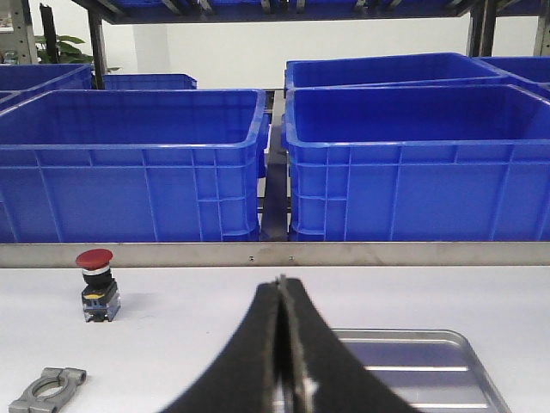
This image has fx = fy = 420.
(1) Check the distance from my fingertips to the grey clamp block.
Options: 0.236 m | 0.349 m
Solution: 0.349 m
